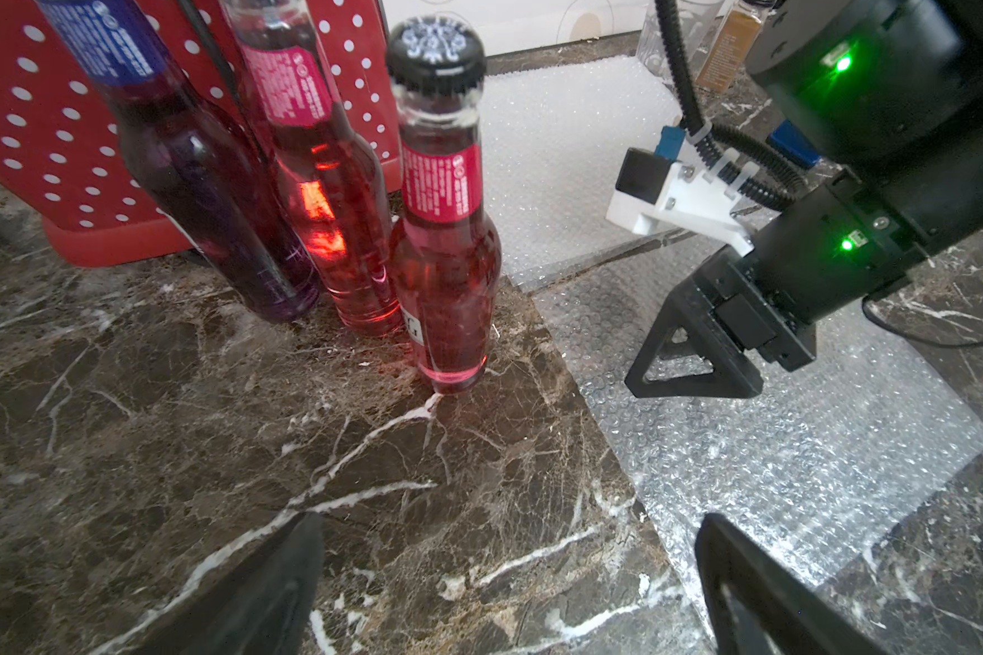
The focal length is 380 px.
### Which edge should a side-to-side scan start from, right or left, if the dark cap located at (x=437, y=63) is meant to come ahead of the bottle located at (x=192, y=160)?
right

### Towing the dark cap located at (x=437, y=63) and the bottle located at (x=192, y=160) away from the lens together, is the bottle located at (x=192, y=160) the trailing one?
no

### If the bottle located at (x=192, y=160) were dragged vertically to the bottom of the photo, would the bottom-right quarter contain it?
no

